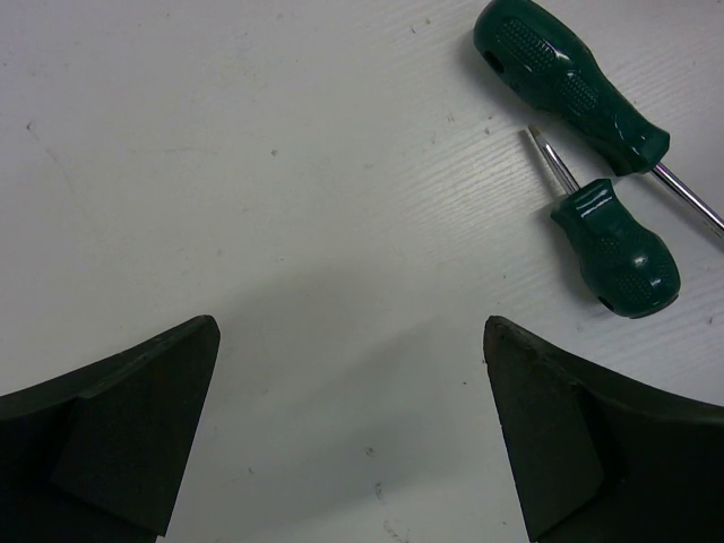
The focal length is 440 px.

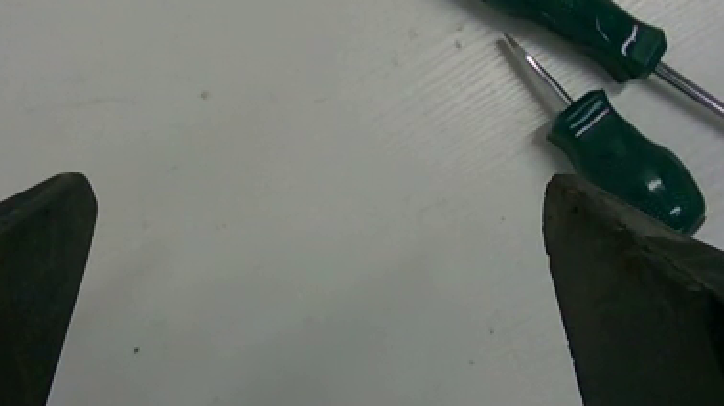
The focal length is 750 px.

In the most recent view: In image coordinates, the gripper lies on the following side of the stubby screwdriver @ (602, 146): left.
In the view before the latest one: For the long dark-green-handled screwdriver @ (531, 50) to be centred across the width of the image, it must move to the left.
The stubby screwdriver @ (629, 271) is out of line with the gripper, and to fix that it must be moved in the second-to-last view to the left.
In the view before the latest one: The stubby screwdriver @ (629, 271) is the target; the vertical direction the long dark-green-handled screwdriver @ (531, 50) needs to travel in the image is down.
